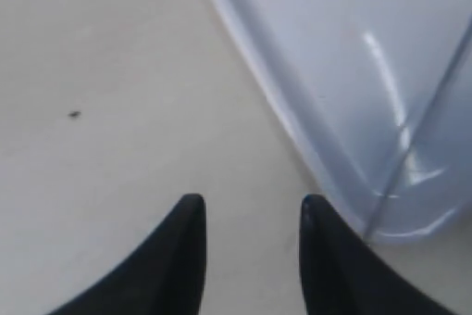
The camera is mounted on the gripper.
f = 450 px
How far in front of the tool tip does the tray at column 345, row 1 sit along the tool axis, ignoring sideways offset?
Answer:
Approx. 121 mm.
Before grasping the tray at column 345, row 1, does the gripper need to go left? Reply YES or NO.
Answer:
NO
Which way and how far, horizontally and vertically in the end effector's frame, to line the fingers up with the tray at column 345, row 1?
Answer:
44 mm to the right, 42 mm up.
